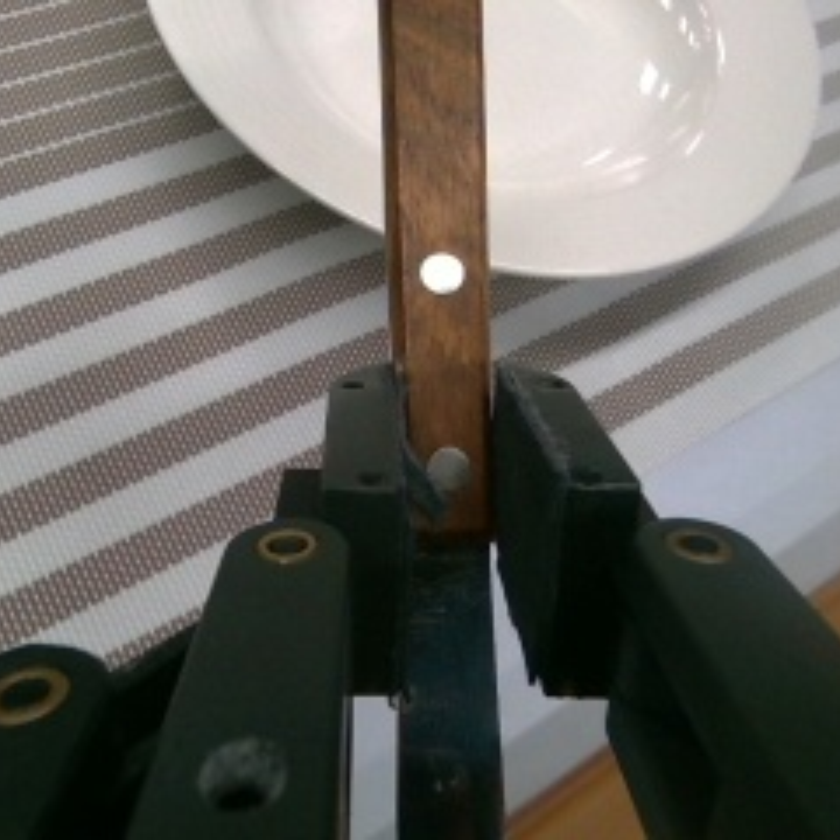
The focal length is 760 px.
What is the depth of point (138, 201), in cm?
21.6
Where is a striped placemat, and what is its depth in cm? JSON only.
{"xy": [29, 313], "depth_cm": 19.8}
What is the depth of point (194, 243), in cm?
21.4
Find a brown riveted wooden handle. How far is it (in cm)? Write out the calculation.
Pixel: (442, 400)
Opposite edges: (390, 272), (488, 269)
Apparent size = √((488 - 390)² + (272 - 269)²) = 98 px
Real size ≈ 1.3 cm
Depth = focal length · real size / apparent size = 760 · 1.3 / 98 = 10.1 cm
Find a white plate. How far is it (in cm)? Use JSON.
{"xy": [652, 96], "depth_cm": 25.0}
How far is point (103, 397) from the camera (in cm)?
19.3
